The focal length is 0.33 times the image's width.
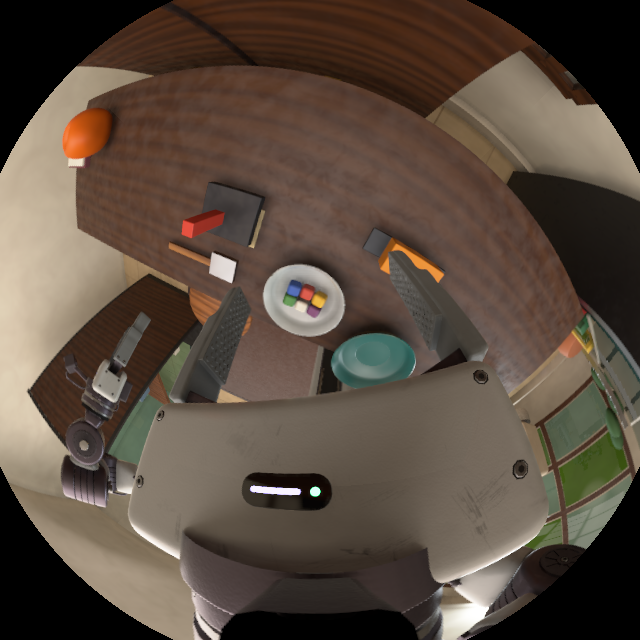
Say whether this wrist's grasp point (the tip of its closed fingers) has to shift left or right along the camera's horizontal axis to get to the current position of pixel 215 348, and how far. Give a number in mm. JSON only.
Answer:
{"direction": "left", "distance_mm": 51}

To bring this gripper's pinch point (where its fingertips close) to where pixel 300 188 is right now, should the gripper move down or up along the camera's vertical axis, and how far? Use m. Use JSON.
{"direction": "up", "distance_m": 0.224}

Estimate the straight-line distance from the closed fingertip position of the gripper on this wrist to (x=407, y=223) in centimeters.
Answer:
31.7

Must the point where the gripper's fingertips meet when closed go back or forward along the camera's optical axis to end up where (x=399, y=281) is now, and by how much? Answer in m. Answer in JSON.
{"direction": "back", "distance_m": 0.024}

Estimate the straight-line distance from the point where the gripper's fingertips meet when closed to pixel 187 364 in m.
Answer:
0.096

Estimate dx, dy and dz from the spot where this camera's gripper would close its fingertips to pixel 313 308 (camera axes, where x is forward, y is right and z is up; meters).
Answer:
(0.321, -0.010, -0.001)

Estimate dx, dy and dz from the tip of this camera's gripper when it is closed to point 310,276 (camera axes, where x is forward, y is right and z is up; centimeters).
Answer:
(30.4, -1.6, 6.7)

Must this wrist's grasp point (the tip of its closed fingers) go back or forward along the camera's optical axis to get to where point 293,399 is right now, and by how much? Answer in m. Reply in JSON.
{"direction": "back", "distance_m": 0.093}

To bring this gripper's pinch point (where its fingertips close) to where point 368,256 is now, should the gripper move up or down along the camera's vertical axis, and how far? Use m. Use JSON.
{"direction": "up", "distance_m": 0.103}

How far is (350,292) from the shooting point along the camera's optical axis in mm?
468

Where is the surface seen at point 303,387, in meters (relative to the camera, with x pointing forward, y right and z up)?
(2.282, -0.184, -0.754)

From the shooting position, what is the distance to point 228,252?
1.479 ft

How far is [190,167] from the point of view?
0.329 metres

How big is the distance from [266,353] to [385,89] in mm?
2094

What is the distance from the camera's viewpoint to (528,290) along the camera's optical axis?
36.3 centimetres

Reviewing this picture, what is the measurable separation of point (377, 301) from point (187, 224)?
41.0 centimetres

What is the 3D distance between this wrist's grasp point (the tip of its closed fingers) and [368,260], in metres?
0.308

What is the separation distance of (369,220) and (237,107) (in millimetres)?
370

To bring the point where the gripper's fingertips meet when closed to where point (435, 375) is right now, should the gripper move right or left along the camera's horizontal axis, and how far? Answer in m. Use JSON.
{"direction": "right", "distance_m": 0.032}

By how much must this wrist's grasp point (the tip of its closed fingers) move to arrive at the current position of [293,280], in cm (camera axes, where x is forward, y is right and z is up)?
(30.5, -5.3, 5.8)
